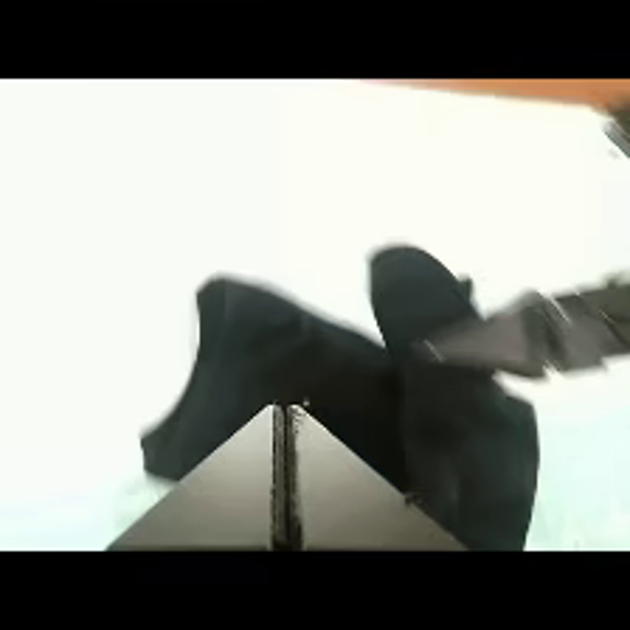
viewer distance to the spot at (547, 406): 67.5 centimetres.
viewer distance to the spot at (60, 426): 47.4 centimetres.
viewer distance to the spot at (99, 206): 54.4 centimetres.
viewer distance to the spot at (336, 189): 65.9 centimetres.
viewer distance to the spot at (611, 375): 73.2 centimetres.
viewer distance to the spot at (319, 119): 67.9 centimetres.
